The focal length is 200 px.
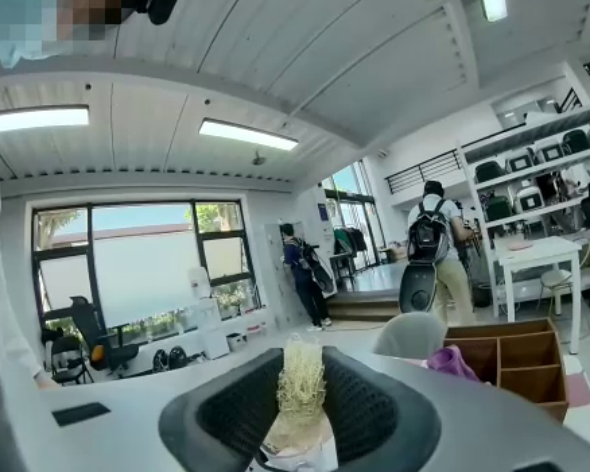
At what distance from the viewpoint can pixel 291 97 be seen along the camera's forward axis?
7.010ft

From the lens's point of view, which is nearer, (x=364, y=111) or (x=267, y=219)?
(x=364, y=111)

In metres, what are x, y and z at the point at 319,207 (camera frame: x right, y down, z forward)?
(0.637, -0.751, 5.187)

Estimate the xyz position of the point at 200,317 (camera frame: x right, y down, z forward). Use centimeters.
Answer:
(-132.3, 111.1, 255.3)

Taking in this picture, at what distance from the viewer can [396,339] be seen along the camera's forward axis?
71.3 centimetres

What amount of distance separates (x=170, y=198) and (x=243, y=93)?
7.579ft

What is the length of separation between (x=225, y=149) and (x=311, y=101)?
1.398 m

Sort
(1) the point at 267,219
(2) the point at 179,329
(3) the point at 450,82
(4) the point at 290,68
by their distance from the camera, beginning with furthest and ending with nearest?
1. (1) the point at 267,219
2. (2) the point at 179,329
3. (3) the point at 450,82
4. (4) the point at 290,68

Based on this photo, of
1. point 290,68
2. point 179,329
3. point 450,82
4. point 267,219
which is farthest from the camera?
point 267,219

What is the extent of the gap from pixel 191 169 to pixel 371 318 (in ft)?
12.085

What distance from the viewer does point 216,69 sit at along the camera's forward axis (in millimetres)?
1531

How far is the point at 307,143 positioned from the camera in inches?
126.11

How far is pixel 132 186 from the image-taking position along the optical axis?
2644mm

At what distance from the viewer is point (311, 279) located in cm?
327.7

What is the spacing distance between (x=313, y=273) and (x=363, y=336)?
1326mm

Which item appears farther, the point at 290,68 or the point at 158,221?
the point at 158,221

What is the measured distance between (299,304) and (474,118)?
802.1 centimetres

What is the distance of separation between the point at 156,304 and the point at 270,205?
109.30 inches

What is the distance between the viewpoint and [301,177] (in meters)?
4.404

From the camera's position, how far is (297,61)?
163.9 cm

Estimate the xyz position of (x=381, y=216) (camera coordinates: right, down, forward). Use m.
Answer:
(2.909, -0.679, 6.480)

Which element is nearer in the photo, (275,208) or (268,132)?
(268,132)

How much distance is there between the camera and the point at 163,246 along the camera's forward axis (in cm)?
304.2
